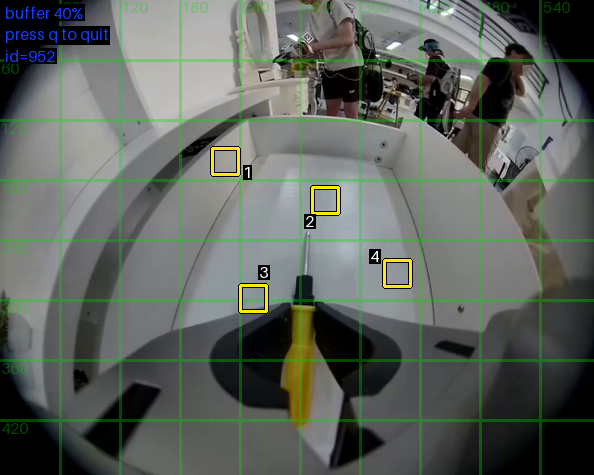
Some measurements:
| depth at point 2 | 17.7 centimeters. |
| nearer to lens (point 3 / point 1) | Point 3. |
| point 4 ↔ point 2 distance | 12.0 centimeters. |
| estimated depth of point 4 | 12.7 centimeters. |
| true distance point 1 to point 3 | 18.3 centimeters. |
